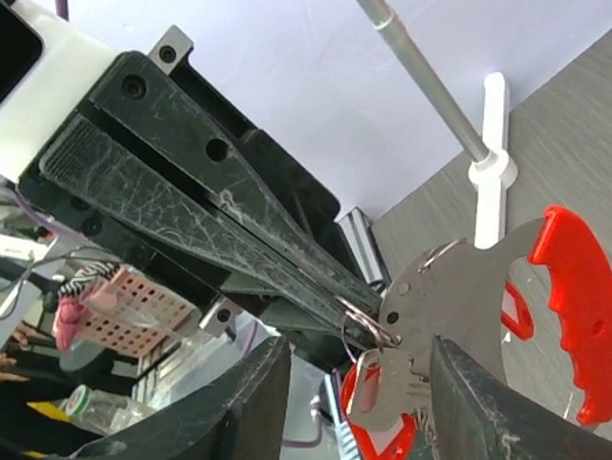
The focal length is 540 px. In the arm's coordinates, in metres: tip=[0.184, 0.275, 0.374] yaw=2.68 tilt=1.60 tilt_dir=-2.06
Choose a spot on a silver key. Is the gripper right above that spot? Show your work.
Silver key: pixel (391, 395)
Where the gripper would land: (386, 368)
Gap right in the image ~ -0.005 m
Gap up in the image ~ -0.004 m
Image right, in the arm's axes = (cos(yaw), sin(yaw)) = (cos(2.68), sin(2.68)) = (-0.895, 0.445)
Image up, in the arm's axes = (-sin(yaw), cos(yaw)) = (-0.445, -0.895)
Move = gap right * image right + gap up * image up = -0.005 * (-0.895, 0.445) + (-0.004) * (-0.445, -0.895) = (0.006, 0.001) m
New position = tip + move = (0.184, 0.275) + (0.006, 0.001) = (0.190, 0.276) m
Distance to move = sqrt(0.006**2 + 0.001**2) = 0.006 m
Lined up (within 0.02 m)? 0.006 < 0.02, so yes
